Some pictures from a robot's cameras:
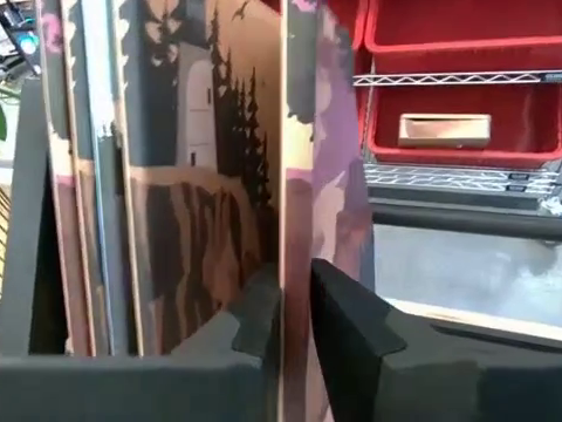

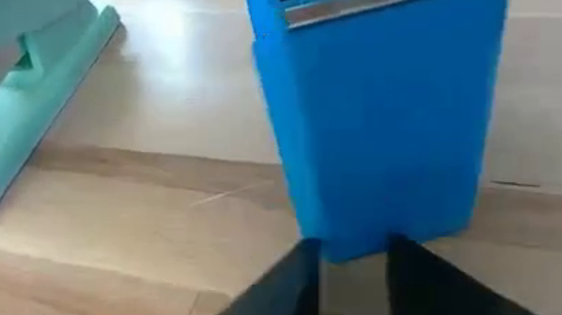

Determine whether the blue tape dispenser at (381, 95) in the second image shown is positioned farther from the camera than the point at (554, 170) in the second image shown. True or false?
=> False
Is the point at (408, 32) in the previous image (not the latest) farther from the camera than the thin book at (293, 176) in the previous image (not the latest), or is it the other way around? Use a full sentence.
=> Of the point at (408, 32) in the previous image (not the latest) and the thin book at (293, 176) in the previous image (not the latest), the one sitting further away is the point at (408, 32) in the previous image (not the latest).
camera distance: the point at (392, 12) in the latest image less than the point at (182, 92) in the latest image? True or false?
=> True
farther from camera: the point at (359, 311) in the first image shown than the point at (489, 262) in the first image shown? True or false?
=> False
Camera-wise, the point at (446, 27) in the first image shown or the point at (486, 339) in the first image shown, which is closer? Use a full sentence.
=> Of the point at (446, 27) in the first image shown and the point at (486, 339) in the first image shown, the camera is closer to the point at (486, 339) in the first image shown.
